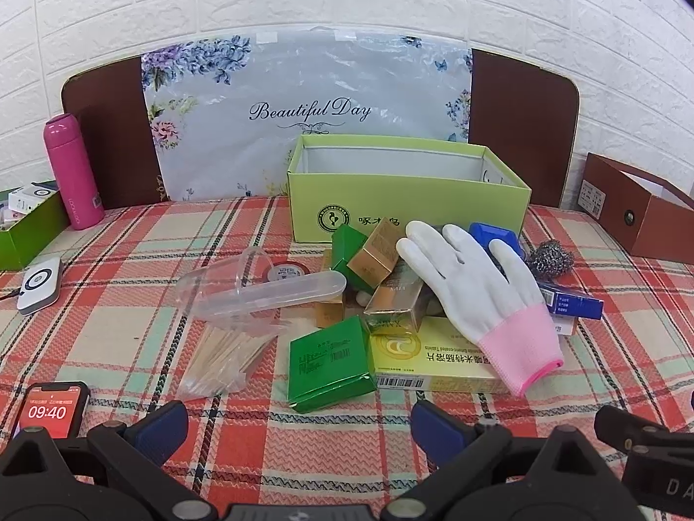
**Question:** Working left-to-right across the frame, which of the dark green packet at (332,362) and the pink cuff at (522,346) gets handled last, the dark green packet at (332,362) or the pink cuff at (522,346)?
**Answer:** The pink cuff.

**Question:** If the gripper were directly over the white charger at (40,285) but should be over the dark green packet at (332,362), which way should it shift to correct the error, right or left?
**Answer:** Right.

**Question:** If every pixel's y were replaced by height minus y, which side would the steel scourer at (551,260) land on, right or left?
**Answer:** Right.

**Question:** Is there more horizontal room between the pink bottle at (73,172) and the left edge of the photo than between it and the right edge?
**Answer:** No.

